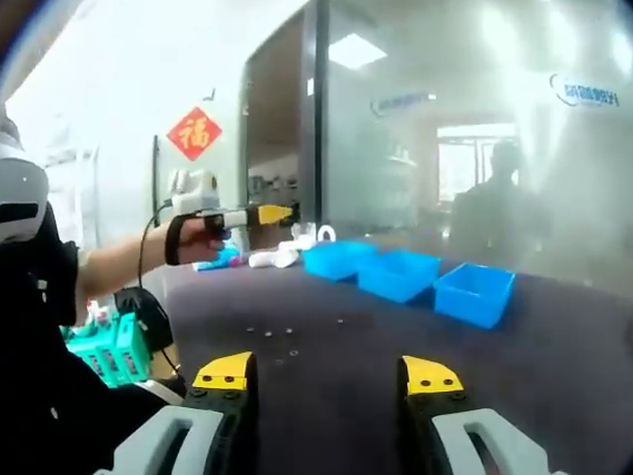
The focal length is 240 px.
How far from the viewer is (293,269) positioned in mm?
585

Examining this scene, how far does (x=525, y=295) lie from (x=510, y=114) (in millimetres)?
461

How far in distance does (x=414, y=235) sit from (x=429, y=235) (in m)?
0.059

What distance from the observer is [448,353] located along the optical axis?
22.4 cm

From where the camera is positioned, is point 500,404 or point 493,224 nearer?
point 500,404

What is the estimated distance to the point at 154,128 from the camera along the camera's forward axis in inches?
52.52

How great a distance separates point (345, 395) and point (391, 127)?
31.10 inches

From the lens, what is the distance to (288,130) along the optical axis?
133.3cm

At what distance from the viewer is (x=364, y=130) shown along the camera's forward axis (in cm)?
82.3

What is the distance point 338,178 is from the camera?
38.70 inches

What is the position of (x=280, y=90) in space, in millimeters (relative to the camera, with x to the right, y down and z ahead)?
(-248, -968, 1327)

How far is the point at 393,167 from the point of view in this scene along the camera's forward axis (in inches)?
29.62

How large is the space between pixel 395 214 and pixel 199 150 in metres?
1.529

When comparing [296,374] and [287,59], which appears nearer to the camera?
[296,374]

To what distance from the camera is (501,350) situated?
19.8 centimetres

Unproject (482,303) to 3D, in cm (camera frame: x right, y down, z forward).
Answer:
(23.3, 9.1, 26.4)

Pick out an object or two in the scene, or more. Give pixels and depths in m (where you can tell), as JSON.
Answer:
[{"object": "frosted glass wall", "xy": [498, 140]}, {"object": "red diamond sign", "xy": [193, 132], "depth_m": 1.509}]

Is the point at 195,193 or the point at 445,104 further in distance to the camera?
the point at 445,104
